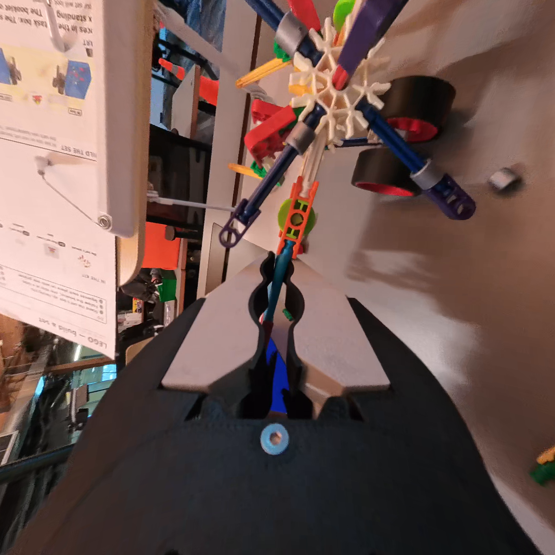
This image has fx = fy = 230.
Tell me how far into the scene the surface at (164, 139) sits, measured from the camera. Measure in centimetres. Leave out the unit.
115

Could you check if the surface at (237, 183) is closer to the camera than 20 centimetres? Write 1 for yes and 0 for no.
0

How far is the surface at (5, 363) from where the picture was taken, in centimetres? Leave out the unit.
478

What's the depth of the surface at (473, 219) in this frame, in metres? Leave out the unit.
0.13

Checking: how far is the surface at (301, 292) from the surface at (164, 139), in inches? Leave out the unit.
54

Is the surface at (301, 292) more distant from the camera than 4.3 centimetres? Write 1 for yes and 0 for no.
1

